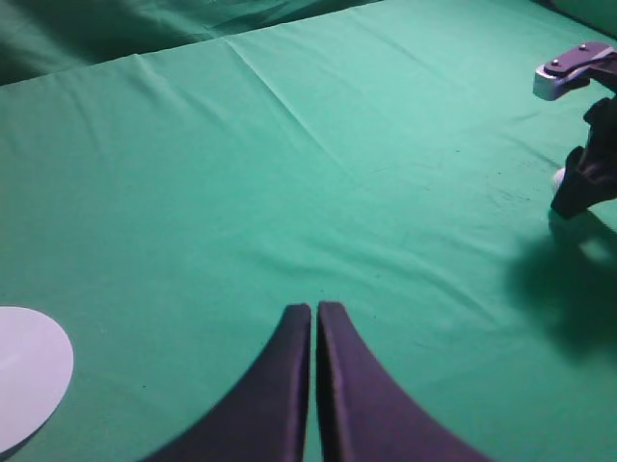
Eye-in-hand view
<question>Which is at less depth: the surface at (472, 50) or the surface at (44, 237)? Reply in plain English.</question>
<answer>Going with the surface at (44, 237).</answer>
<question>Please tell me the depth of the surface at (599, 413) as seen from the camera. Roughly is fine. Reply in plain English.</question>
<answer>Roughly 0.35 m from the viewpoint.</answer>
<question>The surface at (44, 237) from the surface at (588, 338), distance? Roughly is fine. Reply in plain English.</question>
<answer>Estimated: 0.48 m.</answer>
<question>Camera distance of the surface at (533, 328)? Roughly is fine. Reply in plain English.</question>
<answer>The camera is 0.39 m from the surface at (533, 328).</answer>
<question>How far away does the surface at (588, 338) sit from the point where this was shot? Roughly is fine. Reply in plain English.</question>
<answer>It's 0.39 m away.</answer>
